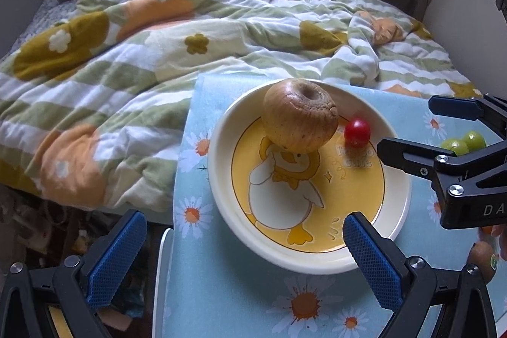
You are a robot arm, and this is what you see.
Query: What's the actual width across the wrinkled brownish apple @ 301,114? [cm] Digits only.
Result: 7
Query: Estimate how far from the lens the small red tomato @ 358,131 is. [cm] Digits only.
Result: 22
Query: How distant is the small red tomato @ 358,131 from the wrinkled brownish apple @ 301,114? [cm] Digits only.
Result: 8
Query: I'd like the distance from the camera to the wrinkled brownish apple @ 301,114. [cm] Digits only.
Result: 18
